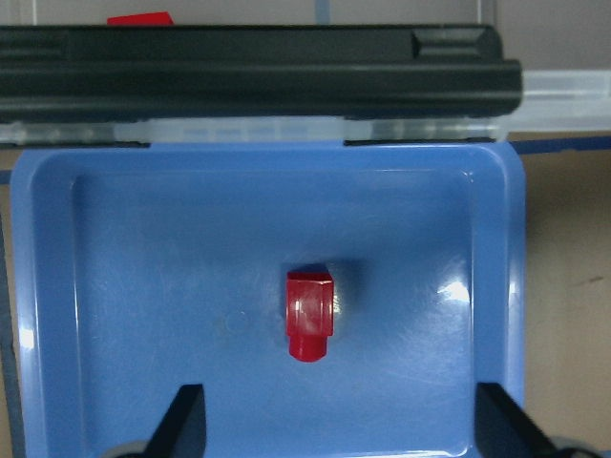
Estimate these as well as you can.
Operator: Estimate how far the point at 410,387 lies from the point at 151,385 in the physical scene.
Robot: It comes to 18.6 cm.
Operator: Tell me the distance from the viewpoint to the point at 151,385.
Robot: About 31.2 cm from the camera.
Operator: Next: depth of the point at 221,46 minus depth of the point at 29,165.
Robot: My estimate is -13.1 cm.
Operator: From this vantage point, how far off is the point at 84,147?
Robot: I'd say 15.2 cm.
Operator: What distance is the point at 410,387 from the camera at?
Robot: I'd estimate 32.3 cm.
